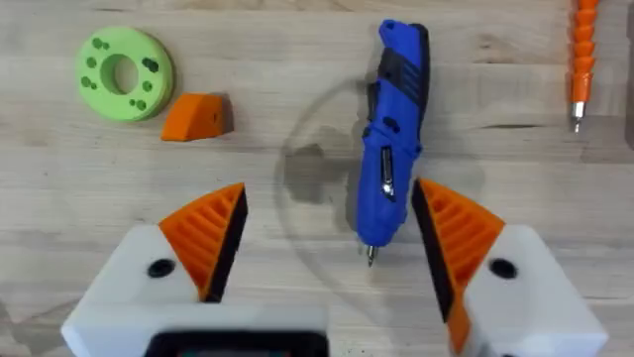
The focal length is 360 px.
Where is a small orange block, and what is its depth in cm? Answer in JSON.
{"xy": [194, 122], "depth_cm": 29.5}
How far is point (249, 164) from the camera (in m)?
0.371
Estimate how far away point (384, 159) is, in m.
0.319
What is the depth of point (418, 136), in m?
0.327
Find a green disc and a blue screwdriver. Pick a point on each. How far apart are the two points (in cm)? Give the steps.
Green disc: at (115, 44), depth ≈ 34.0 cm
Blue screwdriver: at (397, 93), depth ≈ 31.6 cm
Gap across the image ≈ 26.5 cm
Depth gap = 34.0 - 31.6 = 2.4 cm
Distance = sqrt(gap across the image^2 + depth gap^2) = sqrt(26.5^2 + 2.4^2) = 26.6 cm
